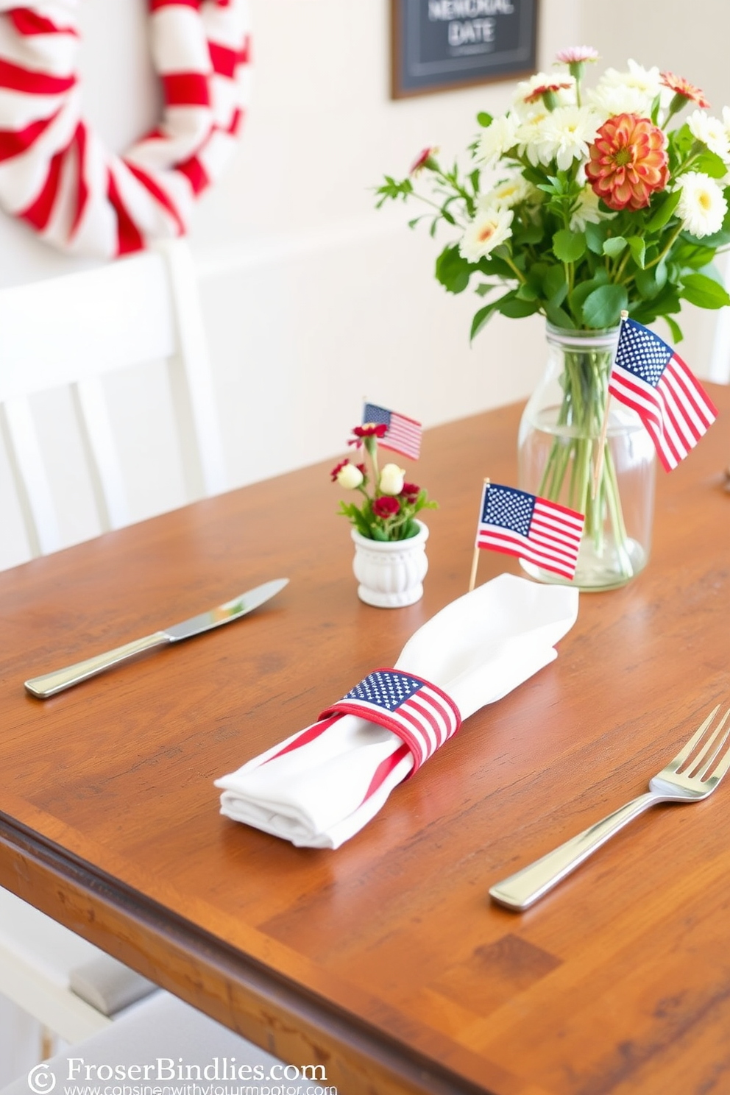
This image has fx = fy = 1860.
Q1. distance from camera to the wooden toothpick flag stick near (604, 428), in metres? Digits only.
A1. 1.2

Q2. distance from camera to the flag-patterned napkin ring near (395, 711), in metres? Digits only.
A2. 1.1

Q3. distance from camera to the white folded napkin near (373, 754), in metres? Digits only.
A3. 1.0

Q4. distance from camera to the miniature flower arrangement near (379, 491), in metres? Digits only.
A4. 1.2

Q5. distance from camera to the glass vase near (577, 457), in metres? Digits only.
A5. 1.3

Q6. distance from camera to the silver knife near (154, 639), in metres? Digits only.
A6. 1.2

Q7. Let me know the depth of the point at (198, 650). In metres, please. Digits only.
A7. 1.2

Q8. Work out how far the point at (532, 240) is from the camera's viewpoint. In metres, please. Digits only.
A8. 1.2

